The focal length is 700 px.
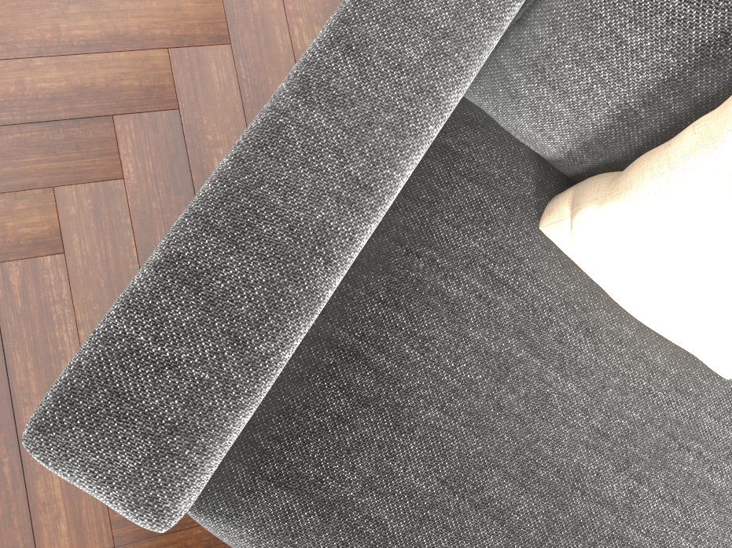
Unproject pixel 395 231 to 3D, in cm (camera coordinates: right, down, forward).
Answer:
(5, -7, 117)

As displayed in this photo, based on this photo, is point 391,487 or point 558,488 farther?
point 558,488

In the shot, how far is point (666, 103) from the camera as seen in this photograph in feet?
3.41

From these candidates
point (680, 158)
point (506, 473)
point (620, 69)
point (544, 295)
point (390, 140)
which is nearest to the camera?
point (390, 140)

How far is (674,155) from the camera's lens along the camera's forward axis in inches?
38.3

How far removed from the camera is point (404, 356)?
3.67 ft

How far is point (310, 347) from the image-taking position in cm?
110

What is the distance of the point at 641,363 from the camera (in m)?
1.24

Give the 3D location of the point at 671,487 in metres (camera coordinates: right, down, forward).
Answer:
(0.53, 0.37, 1.22)

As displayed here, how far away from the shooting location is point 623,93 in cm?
106

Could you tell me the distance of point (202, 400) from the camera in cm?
77

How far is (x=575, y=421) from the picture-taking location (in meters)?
1.19

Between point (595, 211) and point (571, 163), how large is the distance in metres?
0.14

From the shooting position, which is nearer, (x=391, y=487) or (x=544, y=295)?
(x=391, y=487)

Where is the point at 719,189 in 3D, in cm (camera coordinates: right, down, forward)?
(47, -11, 94)

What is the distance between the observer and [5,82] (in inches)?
54.1

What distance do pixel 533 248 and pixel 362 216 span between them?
47 cm

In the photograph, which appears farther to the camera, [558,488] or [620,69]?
[558,488]

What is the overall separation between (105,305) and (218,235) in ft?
2.21

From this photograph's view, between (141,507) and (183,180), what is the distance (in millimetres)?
846

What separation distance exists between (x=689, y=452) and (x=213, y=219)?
95 centimetres

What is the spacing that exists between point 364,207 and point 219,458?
1.12ft

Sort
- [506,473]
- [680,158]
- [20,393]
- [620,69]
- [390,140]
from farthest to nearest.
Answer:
[20,393] → [506,473] → [620,69] → [680,158] → [390,140]
